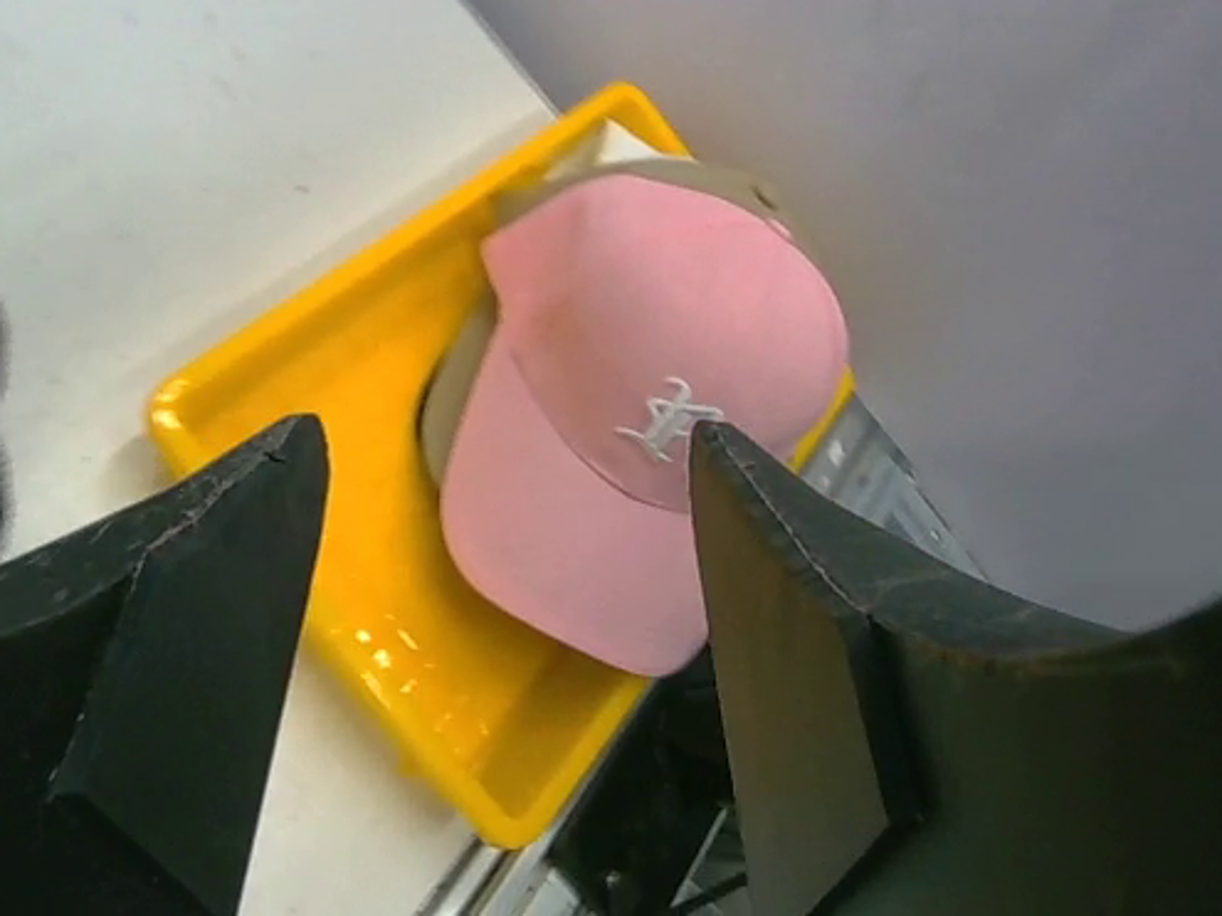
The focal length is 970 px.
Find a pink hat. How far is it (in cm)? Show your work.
Location: (665, 309)
Endpoints: (505, 608), (723, 198)
Size in pixels = sqrt((723 - 505)**2 + (608 - 198)**2) = 464 px
Physical size ~ 21.7 cm
Depth = focal length * physical size / size in pixels = 970 * 21.7 / 464 = 45.4 cm
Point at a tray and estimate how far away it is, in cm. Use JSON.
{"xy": [499, 712], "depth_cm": 47.9}
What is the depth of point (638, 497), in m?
0.461
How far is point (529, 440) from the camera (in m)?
0.474
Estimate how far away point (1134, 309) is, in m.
0.552
